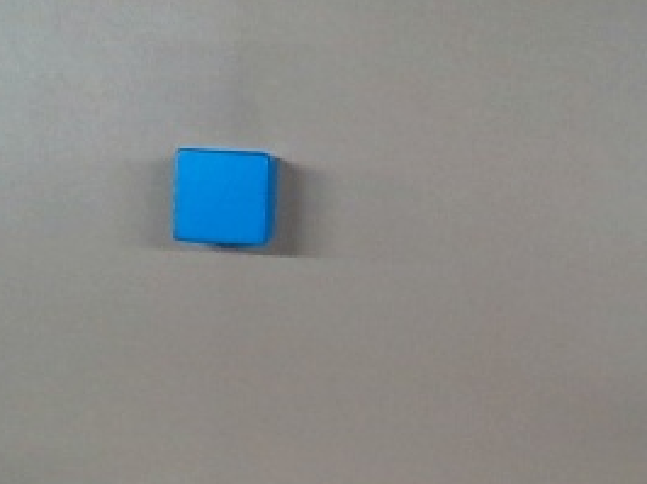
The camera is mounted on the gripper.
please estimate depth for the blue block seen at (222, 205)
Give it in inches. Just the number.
19.4
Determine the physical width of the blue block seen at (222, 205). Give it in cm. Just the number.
5.1
